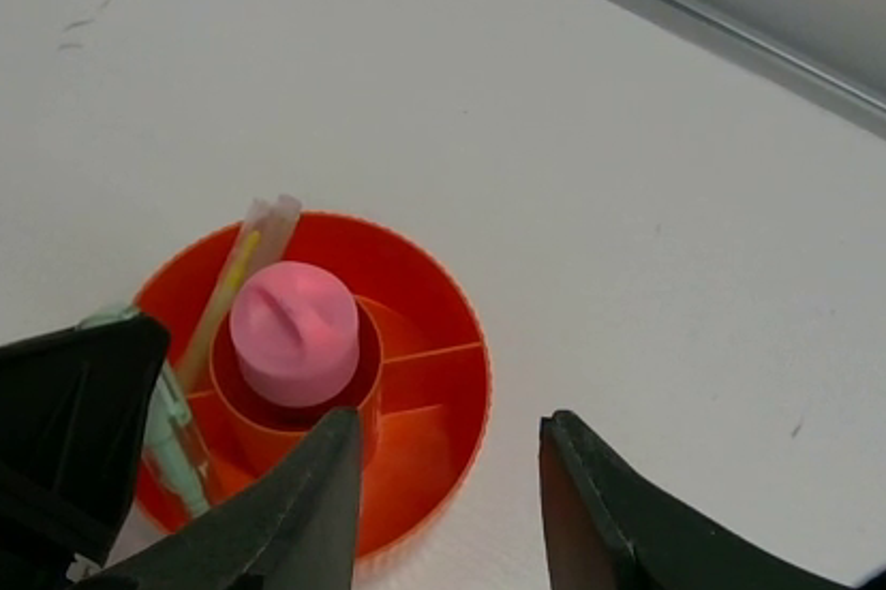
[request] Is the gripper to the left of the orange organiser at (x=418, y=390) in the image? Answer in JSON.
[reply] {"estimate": false}
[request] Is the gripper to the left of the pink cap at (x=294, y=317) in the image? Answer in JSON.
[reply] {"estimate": false}
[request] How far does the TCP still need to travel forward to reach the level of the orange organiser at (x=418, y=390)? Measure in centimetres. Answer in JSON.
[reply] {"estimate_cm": 13.0}
